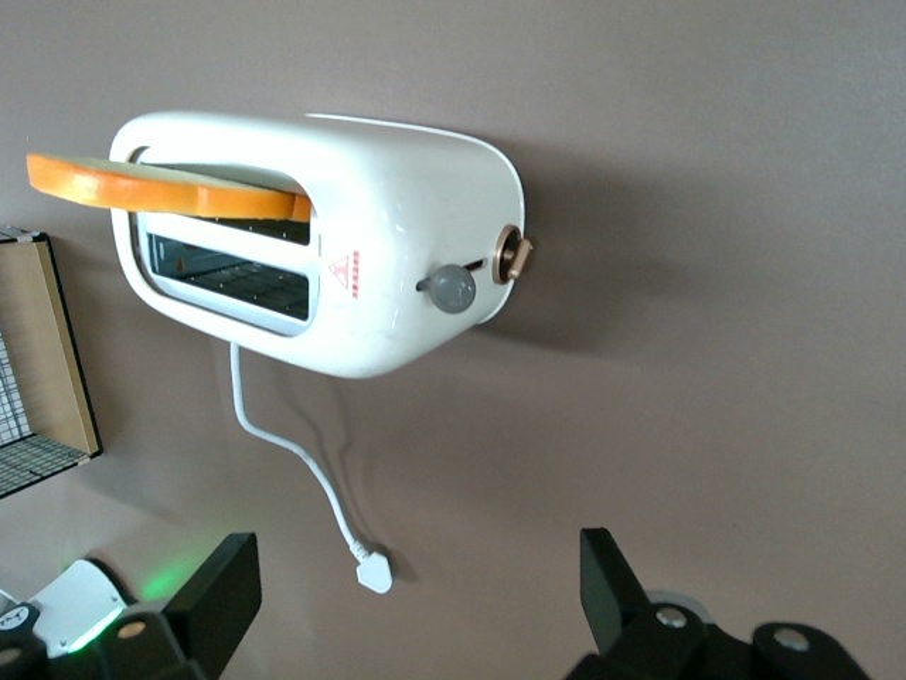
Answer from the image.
| Vertical TCP aim correction toward the toaster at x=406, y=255 (wrist cam) | Up |
| fingers to the toaster forward along the gripper's axis | 0.119 metres |
| the toaster side-to-side offset relative to the gripper | 0.016 metres left |
